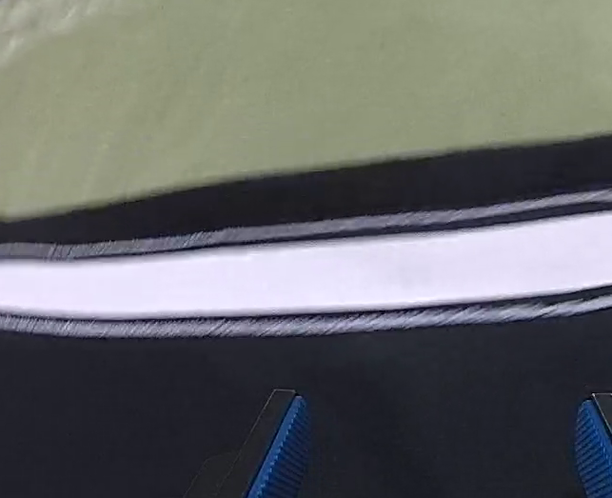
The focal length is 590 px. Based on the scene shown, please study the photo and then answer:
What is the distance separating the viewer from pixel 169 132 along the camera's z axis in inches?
13.59

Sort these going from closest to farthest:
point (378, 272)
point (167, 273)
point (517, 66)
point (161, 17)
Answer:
point (378, 272), point (167, 273), point (517, 66), point (161, 17)

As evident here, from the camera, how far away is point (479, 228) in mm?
203

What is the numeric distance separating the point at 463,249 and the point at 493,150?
45 mm

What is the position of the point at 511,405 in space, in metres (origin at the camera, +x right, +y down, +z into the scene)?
(0.059, 0.047, 0.162)

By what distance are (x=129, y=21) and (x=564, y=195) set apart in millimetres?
448

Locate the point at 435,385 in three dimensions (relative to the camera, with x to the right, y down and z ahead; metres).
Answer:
(0.039, 0.042, 0.173)

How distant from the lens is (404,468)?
157mm

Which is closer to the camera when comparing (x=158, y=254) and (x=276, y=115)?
(x=158, y=254)

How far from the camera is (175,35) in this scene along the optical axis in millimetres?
446

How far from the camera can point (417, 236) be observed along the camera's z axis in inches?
8.22

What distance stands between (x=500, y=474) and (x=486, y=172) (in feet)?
0.375

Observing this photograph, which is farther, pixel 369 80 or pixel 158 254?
pixel 369 80

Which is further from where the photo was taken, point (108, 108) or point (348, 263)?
point (108, 108)

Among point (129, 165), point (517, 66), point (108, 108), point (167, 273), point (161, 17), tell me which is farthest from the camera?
point (161, 17)

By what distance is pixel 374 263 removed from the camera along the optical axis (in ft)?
0.683

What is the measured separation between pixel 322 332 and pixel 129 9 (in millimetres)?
466

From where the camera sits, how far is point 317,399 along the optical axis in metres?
0.180

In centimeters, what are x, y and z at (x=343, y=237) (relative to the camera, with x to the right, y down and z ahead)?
(1.4, -0.4, 21.8)

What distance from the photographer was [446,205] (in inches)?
8.34

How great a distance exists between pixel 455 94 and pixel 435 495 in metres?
0.214

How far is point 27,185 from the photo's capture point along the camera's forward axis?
14.20 inches

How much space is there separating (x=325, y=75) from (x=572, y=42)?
0.484 ft
